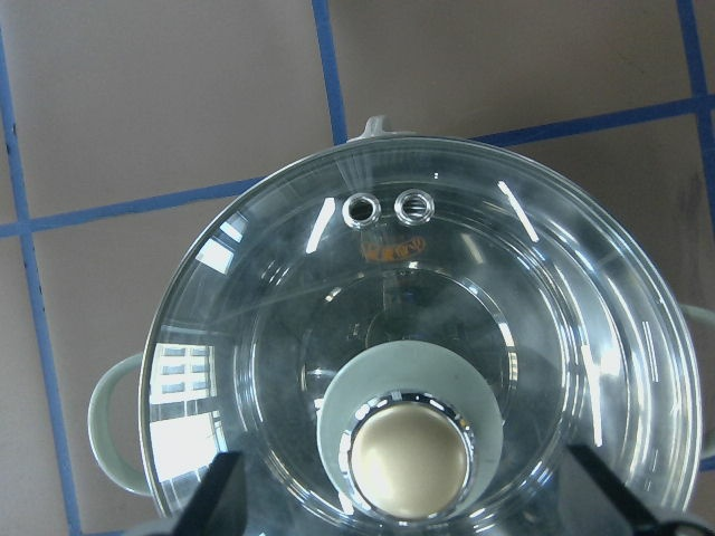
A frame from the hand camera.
What gripper opening do I need for the beige knob at pixel column 408, row 457?

about 3.8 cm

Give me the depth of the beige knob at pixel column 408, row 457.

about 16.5 cm

